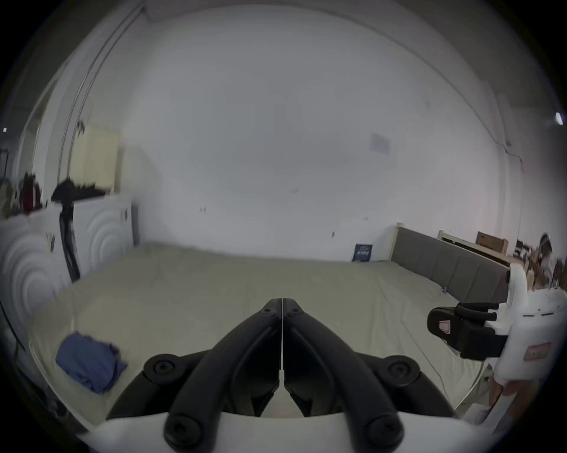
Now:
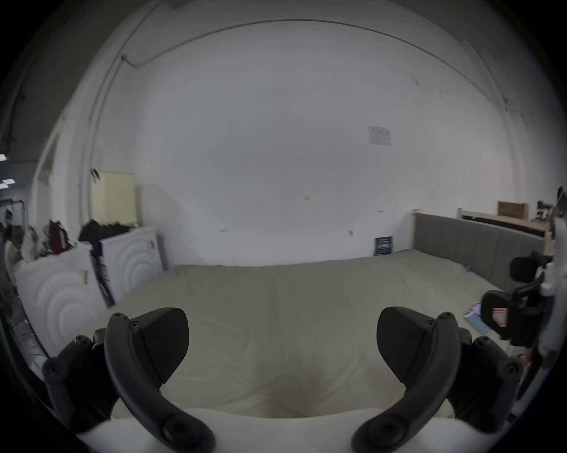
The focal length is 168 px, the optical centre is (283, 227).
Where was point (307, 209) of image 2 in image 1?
[292, 204]
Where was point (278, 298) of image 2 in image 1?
[250, 292]
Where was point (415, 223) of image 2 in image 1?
[396, 236]
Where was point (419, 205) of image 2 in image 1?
[403, 219]
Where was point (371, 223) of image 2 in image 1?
[354, 229]
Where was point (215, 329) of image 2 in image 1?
[181, 318]
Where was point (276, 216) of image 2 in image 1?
[259, 205]
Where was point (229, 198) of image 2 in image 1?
[214, 179]
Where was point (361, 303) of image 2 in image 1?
[336, 309]
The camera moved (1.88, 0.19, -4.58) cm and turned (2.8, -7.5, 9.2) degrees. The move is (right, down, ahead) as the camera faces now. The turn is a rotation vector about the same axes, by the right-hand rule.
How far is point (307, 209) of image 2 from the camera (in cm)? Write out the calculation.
Match in image 1: (292, 204)
Lens distortion: small
Corrected for the turn = (292, 204) rotated by (-2.8, 7.5, -9.2) degrees = (311, 209)
Shift in x = 311 − 307 = 4 px, too small to triangulate
Estimated depth ≈ 121.6 cm
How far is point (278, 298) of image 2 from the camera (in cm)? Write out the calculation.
Match in image 1: (250, 292)
Lens distortion: small
Corrected for the turn = (250, 292) rotated by (-2.8, 7.5, -9.2) degrees = (283, 303)
Shift in x = 283 − 278 = 5 px, too small to triangulate
Estimated depth ≈ 72.9 cm
